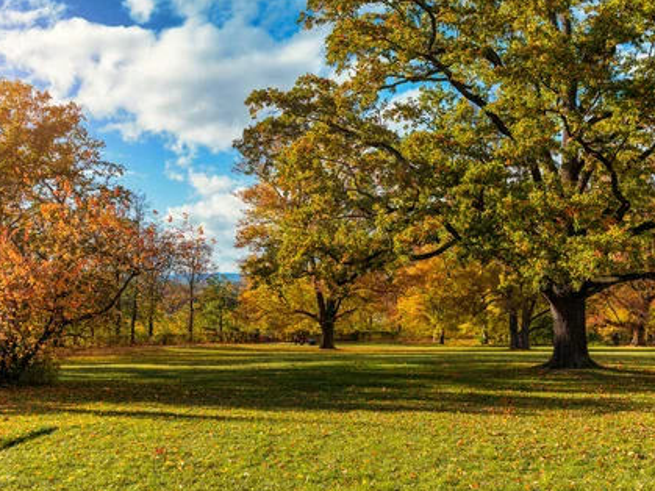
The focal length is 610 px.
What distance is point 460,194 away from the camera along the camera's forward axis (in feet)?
62.5

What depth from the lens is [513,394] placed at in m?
16.5

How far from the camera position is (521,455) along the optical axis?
9.45 metres

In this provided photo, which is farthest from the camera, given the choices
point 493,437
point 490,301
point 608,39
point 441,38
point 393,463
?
point 490,301

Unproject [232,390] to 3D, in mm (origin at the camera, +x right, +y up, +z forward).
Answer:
(-2838, -4277, 18001)

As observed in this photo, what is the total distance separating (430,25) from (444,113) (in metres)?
4.45

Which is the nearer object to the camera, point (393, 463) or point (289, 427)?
point (393, 463)

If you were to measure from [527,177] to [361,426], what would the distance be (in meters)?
12.0

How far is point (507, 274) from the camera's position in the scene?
23.5m

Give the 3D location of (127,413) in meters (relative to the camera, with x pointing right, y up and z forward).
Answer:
(-4.50, -3.77, 13.52)

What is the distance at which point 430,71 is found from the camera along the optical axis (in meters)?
19.8

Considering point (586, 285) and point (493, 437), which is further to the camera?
point (586, 285)

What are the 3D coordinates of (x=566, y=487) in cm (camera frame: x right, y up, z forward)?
(293, -296, 780)

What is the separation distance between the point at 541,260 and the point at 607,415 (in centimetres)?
532

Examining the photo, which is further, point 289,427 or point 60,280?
point 60,280

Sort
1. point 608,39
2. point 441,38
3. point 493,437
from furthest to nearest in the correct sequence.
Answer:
point 441,38
point 608,39
point 493,437

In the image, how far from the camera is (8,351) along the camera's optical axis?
17882mm

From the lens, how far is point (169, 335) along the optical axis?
58.0 metres

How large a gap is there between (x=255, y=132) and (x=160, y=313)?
2582 centimetres

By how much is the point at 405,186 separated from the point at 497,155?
9.83 ft

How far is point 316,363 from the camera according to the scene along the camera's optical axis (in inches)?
1099

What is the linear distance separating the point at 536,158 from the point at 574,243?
4.67 m

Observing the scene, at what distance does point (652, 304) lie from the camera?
5722 centimetres
